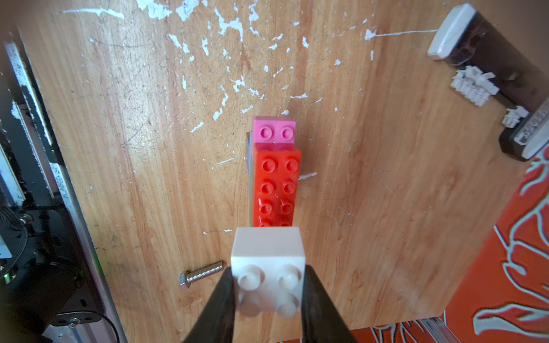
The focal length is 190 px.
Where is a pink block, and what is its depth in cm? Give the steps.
Position in the image: (273, 129)
Edges: (252, 129), (295, 130)
Apparent size = √((295 - 252)² + (130 - 129)²) = 43 px
Real size ≈ 3.2 cm
Distance = focal length × real size / apparent size = 190 × 3.2 / 43 = 14.1 cm
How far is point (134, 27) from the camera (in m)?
0.185
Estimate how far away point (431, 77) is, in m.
0.251
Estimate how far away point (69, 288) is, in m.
0.253
